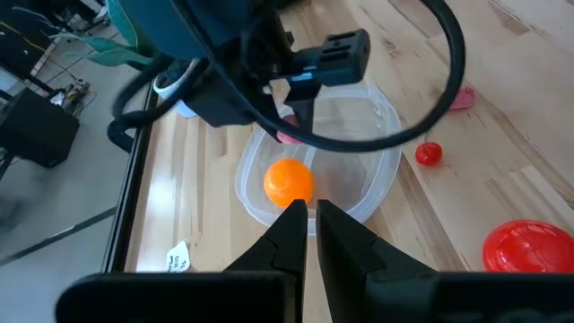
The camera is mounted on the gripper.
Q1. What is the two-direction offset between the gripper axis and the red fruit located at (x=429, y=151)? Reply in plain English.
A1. The sideways and vertical offset from the gripper's axis to the red fruit located at (x=429, y=151) is 12.1 cm right and 2.6 cm down.

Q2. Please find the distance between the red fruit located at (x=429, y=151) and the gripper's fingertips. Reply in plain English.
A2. The red fruit located at (x=429, y=151) is located 20.5 cm from the end effector's fingertips.

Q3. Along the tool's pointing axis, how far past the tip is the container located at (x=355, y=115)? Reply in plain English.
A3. Ignoring sideways offset, the container located at (x=355, y=115) is ahead of the fingertips along the gripper's pointing direction by 25.7 cm.

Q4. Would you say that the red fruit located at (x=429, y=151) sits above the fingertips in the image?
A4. Yes.

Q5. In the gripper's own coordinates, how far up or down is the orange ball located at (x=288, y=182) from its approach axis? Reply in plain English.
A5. In the gripper frame, the vertical correction needed to align with the orange ball located at (x=288, y=182) is 6.3 cm down.

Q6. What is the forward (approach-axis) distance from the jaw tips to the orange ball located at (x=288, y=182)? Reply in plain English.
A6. The fingertips would come level with the orange ball located at (x=288, y=182) after a forward move of 17.4 cm.

